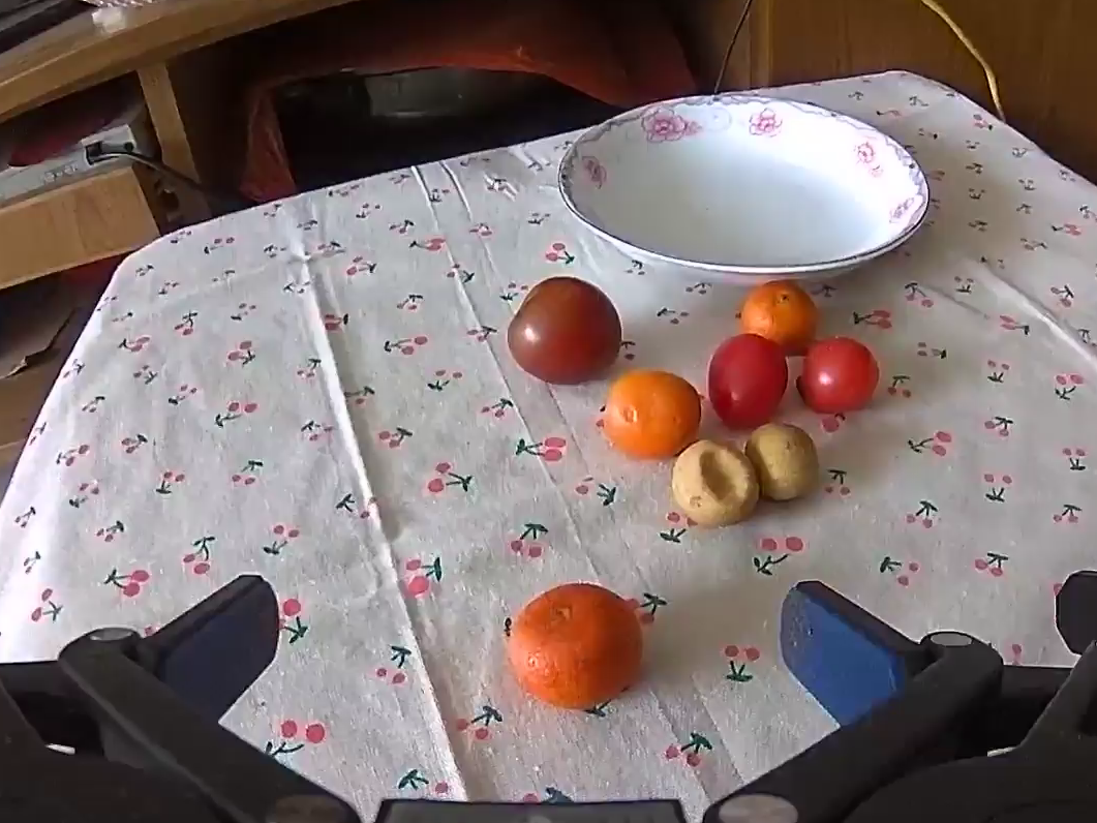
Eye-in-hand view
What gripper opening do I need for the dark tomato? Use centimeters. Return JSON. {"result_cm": 4.1}
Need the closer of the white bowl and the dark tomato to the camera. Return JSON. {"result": "dark tomato"}
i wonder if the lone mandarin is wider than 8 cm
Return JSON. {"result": false}
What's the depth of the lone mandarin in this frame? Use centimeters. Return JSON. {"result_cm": 18.8}
